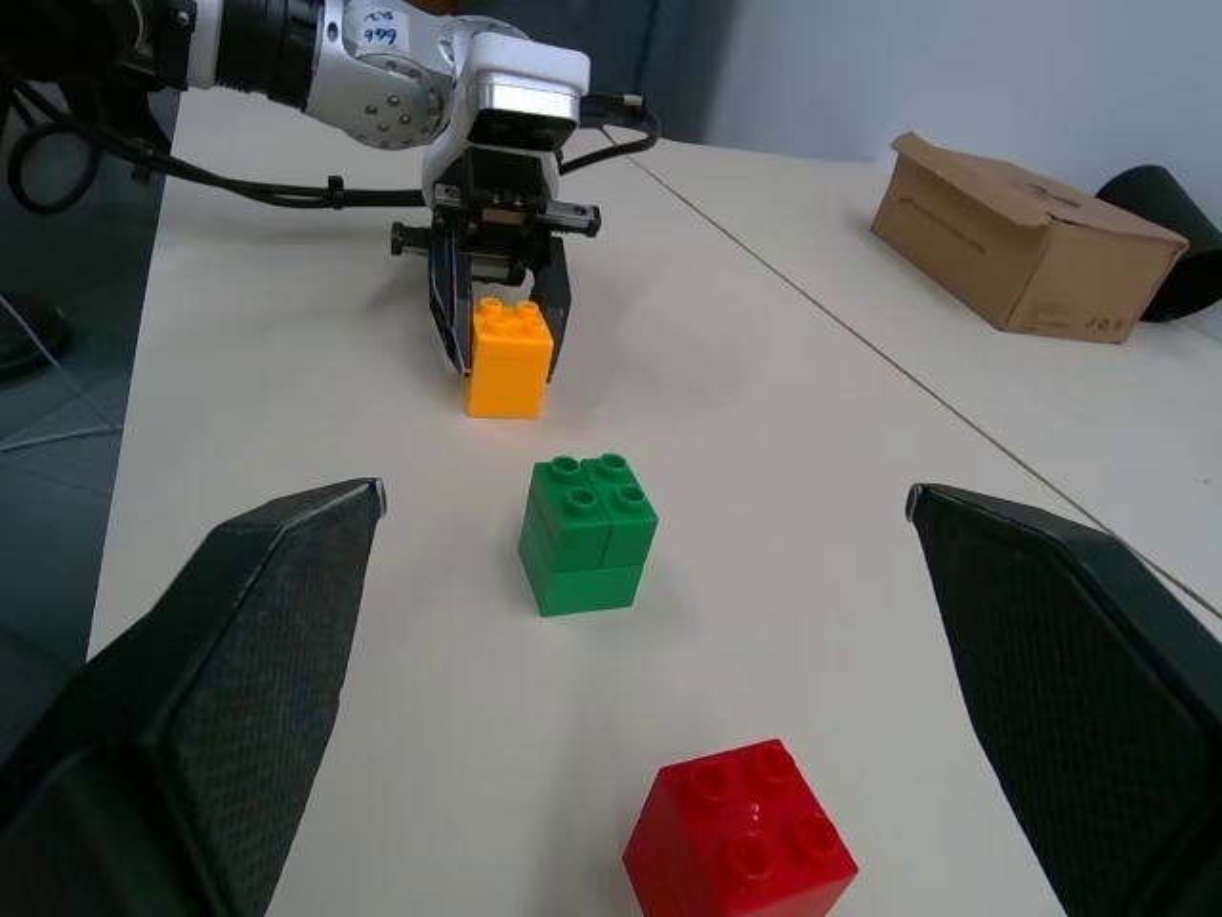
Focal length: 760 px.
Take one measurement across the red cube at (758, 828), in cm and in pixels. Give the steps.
Actual span ≈ 4.3 cm
Edge pixels: (634, 828), (835, 828)
Span in the image = 835 − 634 = 201 px
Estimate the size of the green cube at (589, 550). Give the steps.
Actual span ≈ 4.7 cm
Edge pixels: (583, 459), (594, 609)
Span in the image = √((594 − 583)² + (609 − 459)²) = 150 px
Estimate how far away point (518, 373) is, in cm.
30.4
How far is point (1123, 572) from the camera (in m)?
0.069
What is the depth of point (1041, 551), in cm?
7.4
